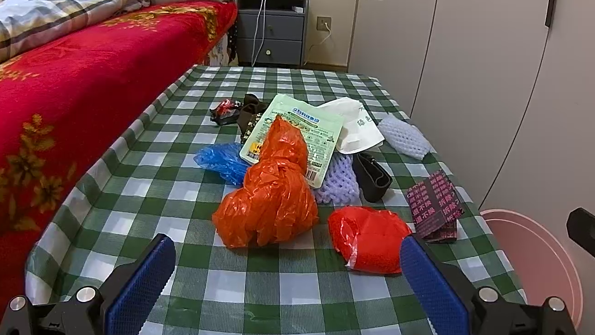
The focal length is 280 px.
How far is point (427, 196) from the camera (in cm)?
28.5
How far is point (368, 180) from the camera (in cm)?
30.7
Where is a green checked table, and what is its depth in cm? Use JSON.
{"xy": [270, 319], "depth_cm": 18.6}
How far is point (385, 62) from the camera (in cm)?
110.1
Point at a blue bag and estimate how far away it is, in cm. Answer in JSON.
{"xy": [220, 162], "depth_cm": 31.0}
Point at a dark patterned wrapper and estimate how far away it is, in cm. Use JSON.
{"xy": [438, 207], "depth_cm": 26.1}
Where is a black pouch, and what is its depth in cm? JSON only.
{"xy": [373, 178], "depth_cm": 32.7}
